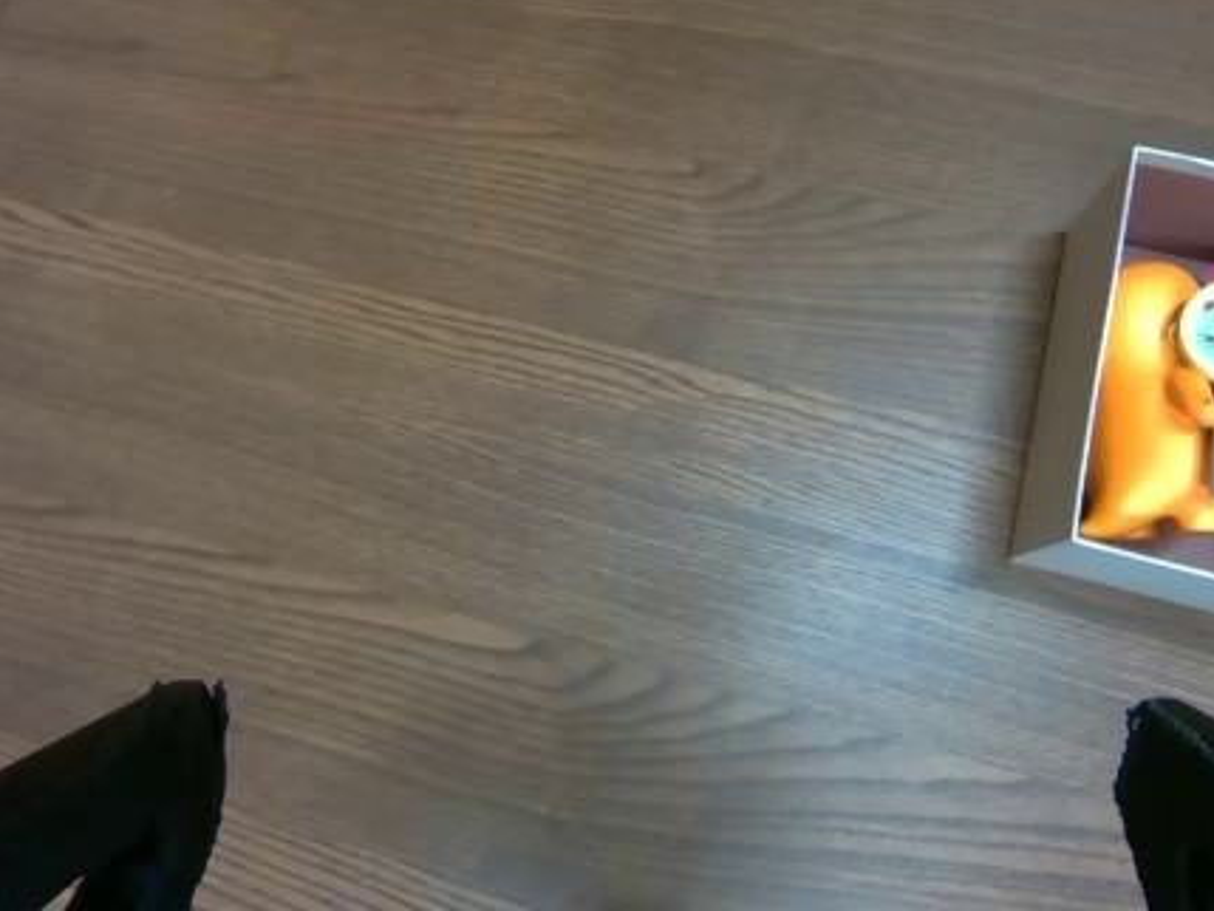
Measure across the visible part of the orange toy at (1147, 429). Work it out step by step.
Physical size ~ 12.7 cm
Opposite edges: (1131, 264), (1157, 526)
Size in pixels = sqrt((1157 - 1131)**2 + (526 - 264)**2) = 263 px
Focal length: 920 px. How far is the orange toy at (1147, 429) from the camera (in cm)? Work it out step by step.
Depth = focal length * physical size / size in pixels = 920 * 12.7 / 263 = 44.4 cm
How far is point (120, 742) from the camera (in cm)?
7.8
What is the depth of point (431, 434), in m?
0.500
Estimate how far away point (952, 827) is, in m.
0.440
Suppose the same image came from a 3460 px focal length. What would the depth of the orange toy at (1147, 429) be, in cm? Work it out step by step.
Depth = focal length * physical size / size in pixels = 3460 * 12.7 / 263 = 167.1 cm
